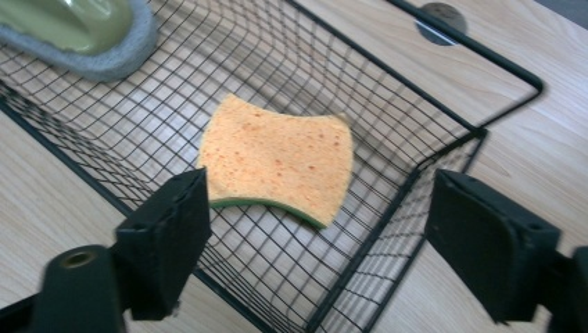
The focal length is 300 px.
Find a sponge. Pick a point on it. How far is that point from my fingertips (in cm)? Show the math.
Where the fingertips would meet: at (317, 183), depth ≈ 11.2 cm
Sponge: at (276, 157), depth ≈ 20.9 cm
Ahead = object depth - fingertip depth = 20.9 - 11.2 = 9.7 cm
Right of the fingertips ≈ -2.0 cm
Down from the fingertips ≈ -1.3 cm
Distance = sqrt(ahead^2 + right^2 + down^2) = sqrt(9.7^2 + (-2.0)^2 + (-1.3)^2) = 10.0 cm
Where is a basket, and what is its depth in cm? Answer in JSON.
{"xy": [309, 280], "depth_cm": 20.1}
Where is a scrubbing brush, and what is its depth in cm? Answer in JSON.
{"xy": [103, 65], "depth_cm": 21.8}
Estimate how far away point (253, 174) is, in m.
0.204
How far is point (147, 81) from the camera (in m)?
0.237
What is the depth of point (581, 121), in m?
0.251
